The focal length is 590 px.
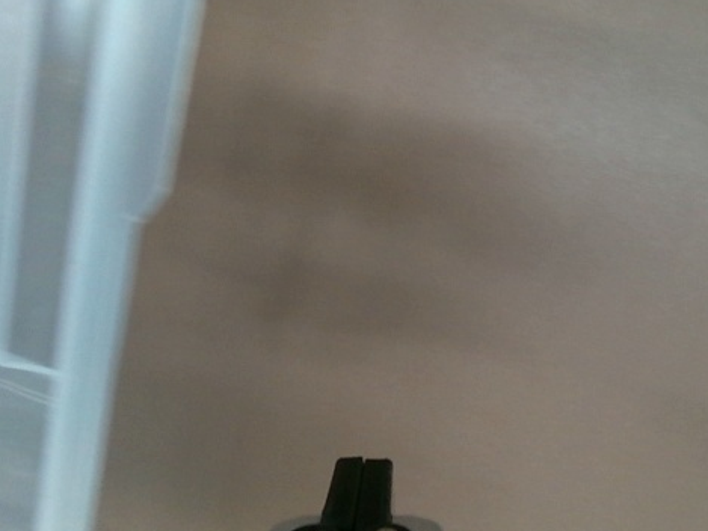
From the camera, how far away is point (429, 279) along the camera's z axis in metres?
0.31

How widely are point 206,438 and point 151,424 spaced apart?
36 millimetres

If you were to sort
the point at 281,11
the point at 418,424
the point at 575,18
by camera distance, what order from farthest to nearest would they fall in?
the point at 418,424 → the point at 281,11 → the point at 575,18

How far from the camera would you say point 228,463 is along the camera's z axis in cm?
36.5

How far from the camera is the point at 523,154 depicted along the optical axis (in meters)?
0.29

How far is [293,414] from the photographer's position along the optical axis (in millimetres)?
348

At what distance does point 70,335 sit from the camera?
167 millimetres

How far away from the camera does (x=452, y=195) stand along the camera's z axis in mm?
300

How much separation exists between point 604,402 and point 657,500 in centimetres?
6.5

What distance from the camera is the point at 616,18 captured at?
265 millimetres

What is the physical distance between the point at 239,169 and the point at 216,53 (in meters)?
0.06

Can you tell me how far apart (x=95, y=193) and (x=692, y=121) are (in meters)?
0.26

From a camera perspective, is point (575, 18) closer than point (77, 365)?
No

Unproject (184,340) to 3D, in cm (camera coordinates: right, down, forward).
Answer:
(-10.0, 4.4, 35.4)

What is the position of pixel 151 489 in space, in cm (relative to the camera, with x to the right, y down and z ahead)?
(-13.0, 14.4, 38.2)

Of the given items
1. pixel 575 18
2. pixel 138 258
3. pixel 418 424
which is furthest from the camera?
pixel 138 258

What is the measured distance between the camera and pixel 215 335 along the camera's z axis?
0.35 meters

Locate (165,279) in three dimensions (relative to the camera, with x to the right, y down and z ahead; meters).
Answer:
(-0.109, 0.008, 0.349)

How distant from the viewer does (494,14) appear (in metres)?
0.28

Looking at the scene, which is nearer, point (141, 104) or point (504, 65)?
point (141, 104)

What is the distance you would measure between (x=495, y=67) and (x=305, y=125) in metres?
0.10

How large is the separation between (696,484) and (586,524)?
6.4 cm

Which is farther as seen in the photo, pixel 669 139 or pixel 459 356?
pixel 459 356
